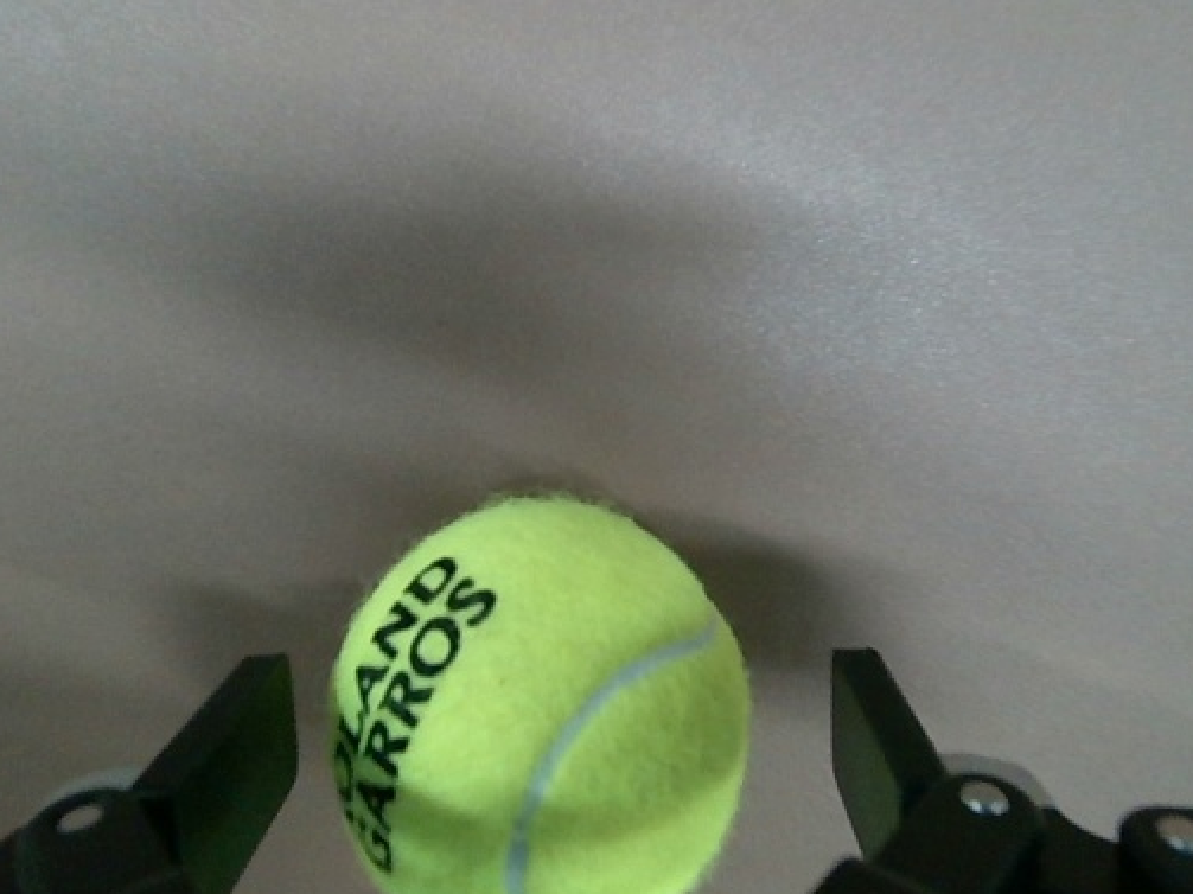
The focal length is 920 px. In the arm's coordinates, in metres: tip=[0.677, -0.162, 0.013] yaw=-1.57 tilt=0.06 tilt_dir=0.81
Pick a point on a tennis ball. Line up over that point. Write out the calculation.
Tennis ball: pixel (541, 698)
Going straight down, the gripper lands at: (564, 674)
Error right in the image ~ 0.001 m
Error up in the image ~ 0.015 m (as if seen from straight overhead; perspective puts the point's pixel below the landing spot)
Image right, in the arm's axes = (cos(yaw), sin(yaw)) = (cos(-1.57), sin(-1.57)) = (0.001, -1.000)
Image up, in the arm's axes = (-sin(yaw), cos(yaw)) = (1.000, 0.001)
Move = error right * image right + error up * image up = 0.001 * (0.001, -1.000) + 0.015 * (1.000, 0.001) = (0.015, -0.001) m
Goal = tip + move = (0.677, -0.162) + (0.015, -0.001) = (0.692, -0.163) m
Length of the move = sqrt(0.015**2 + (-0.001)**2) = 0.015 m
Lined up before moving (within 0.02 m)? 0.015 < 0.02, so yes
